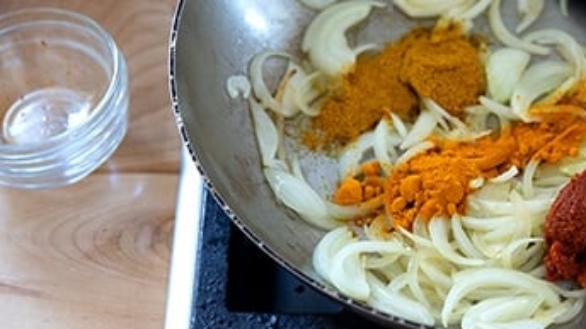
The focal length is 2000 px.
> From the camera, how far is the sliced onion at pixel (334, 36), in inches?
approx. 38.7in
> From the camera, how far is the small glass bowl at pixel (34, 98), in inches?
approx. 38.8in
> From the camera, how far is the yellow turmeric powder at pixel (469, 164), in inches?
approx. 36.5in
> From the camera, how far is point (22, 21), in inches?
approx. 38.8in
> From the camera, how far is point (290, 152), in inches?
approx. 37.2in
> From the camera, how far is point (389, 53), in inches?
approx. 38.6in
